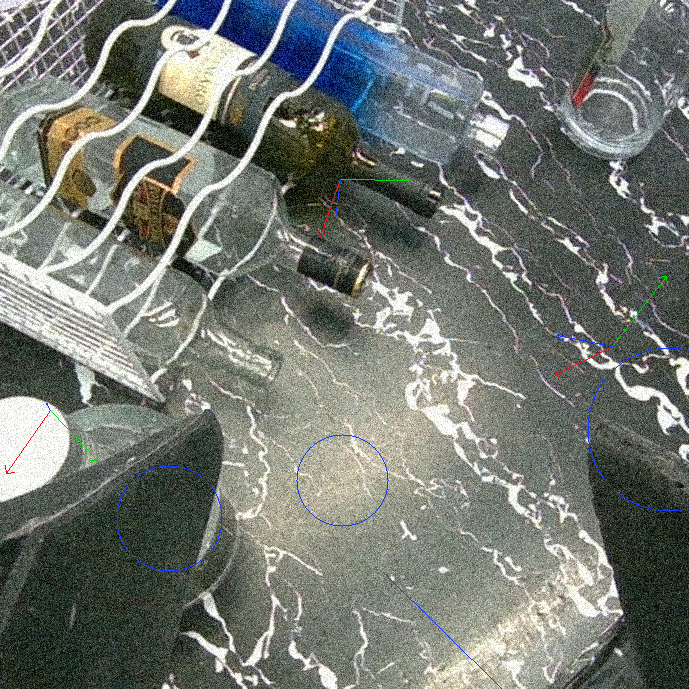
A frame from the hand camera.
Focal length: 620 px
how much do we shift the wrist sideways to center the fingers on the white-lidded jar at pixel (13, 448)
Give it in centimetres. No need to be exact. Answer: Left: 12 centimeters
